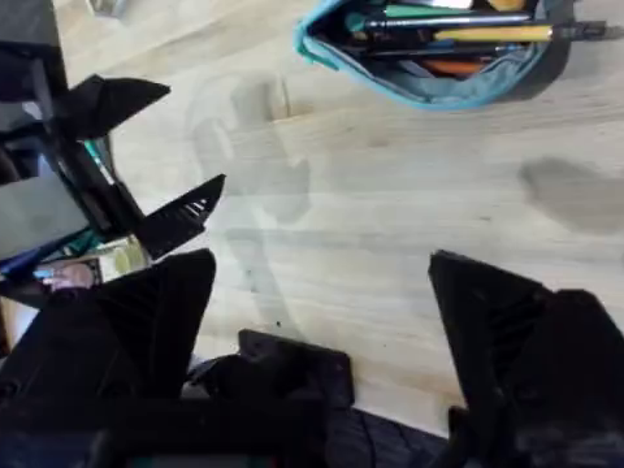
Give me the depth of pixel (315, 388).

61.5 cm

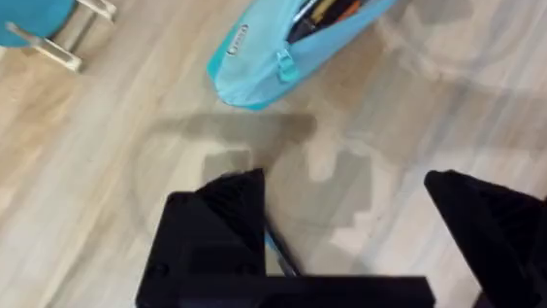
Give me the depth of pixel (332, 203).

40.6 cm

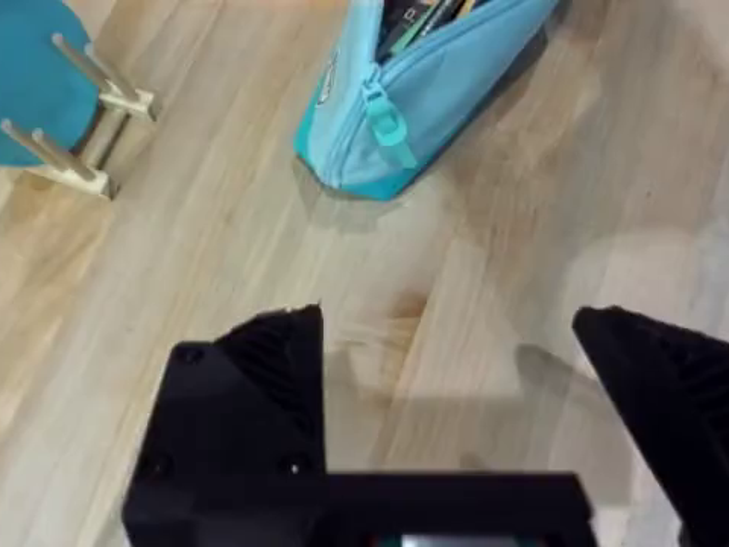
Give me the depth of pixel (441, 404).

32.6 cm

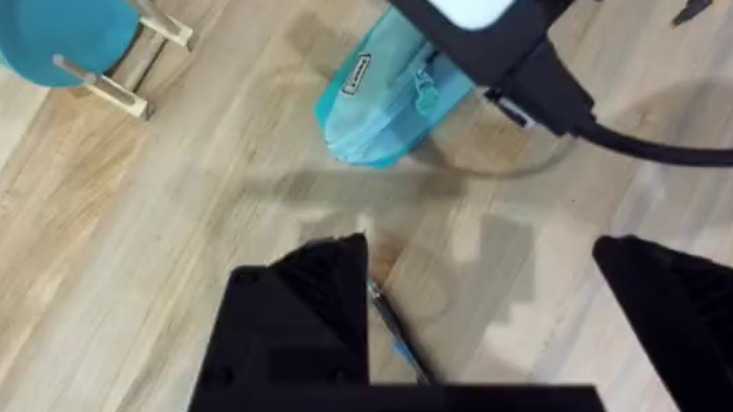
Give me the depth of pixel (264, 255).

40.8 cm

